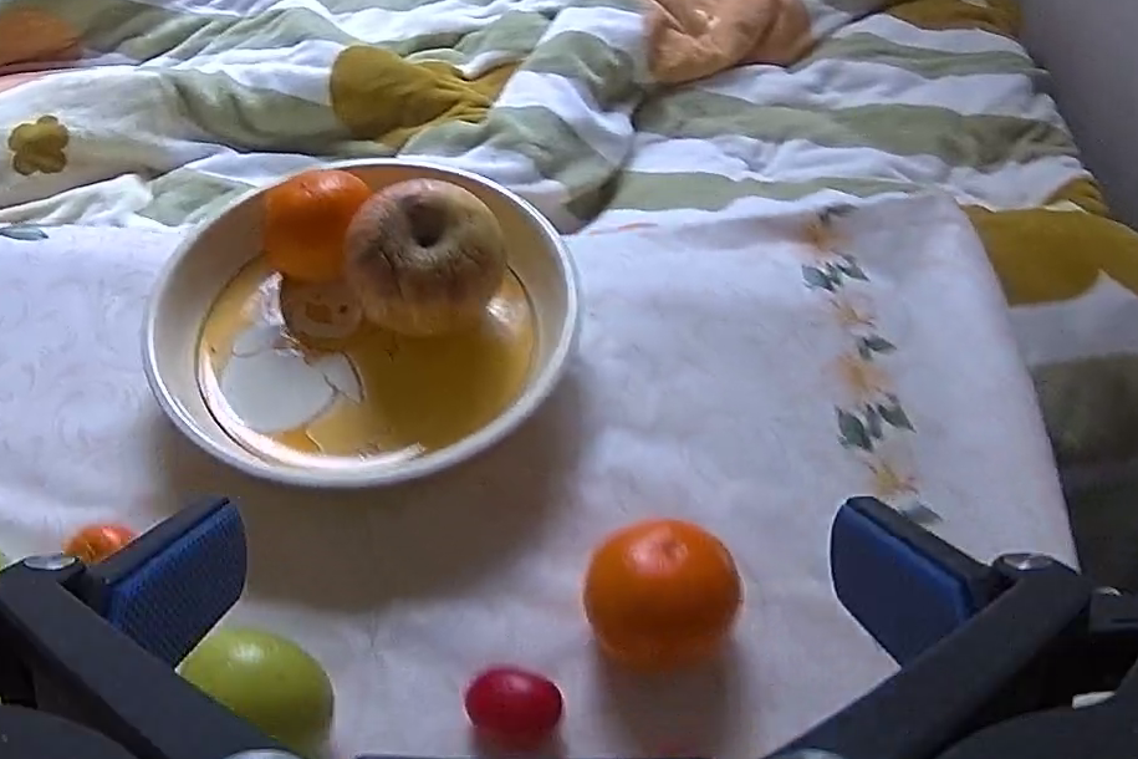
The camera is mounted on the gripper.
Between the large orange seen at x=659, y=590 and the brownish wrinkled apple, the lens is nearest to the large orange.
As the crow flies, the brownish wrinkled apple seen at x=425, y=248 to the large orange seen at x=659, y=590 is 173 mm.
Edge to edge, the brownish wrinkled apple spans 68 mm.
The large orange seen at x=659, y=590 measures 54 mm across.
